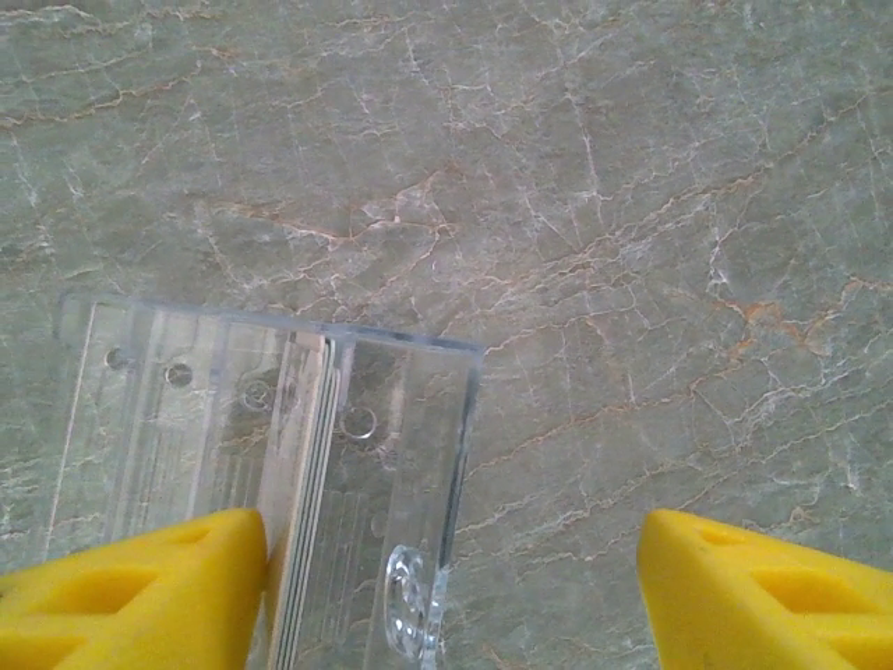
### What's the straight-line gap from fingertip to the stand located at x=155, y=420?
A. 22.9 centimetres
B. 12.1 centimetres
B

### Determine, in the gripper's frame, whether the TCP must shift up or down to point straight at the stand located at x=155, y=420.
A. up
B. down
B

